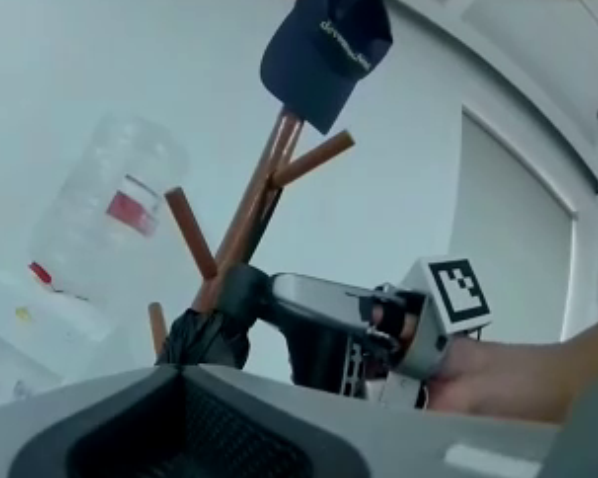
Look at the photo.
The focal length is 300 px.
From where this photo was taken, how far away is the spot at pixel x=409, y=95? A rough figure will do. Tell me briefly.
Close to 137 centimetres.

From where this photo was taken, how far away is the spot at pixel x=188, y=81? A rough figure will do. Tell me briefly.
Close to 96 centimetres.

From where this photo was taken, how far away is the spot at pixel x=178, y=8? A rough figure will do. Tell me briefly.
Close to 101 centimetres.

From where this photo was taken, how far away is the spot at pixel x=127, y=78? A rough figure will do. Tell me briefly.
Close to 87 centimetres.

From where this photo was taken, how far away is the spot at pixel x=318, y=297? A rough figure will do. Tell me briefly.
Close to 24 centimetres.

From where this photo was taken, how far away is the spot at pixel x=83, y=445? A rough figure will do. Tell me briefly.
Close to 5 centimetres.

Distance of the spot at pixel x=314, y=271 from the lens? A rough figure will do. Tell me briefly.
That's 100 centimetres.

What is the direct line distance between the spot at pixel x=127, y=78 and the spot at pixel x=178, y=8? A rough figure will do. Tell me briefly.
They're about 45 centimetres apart.

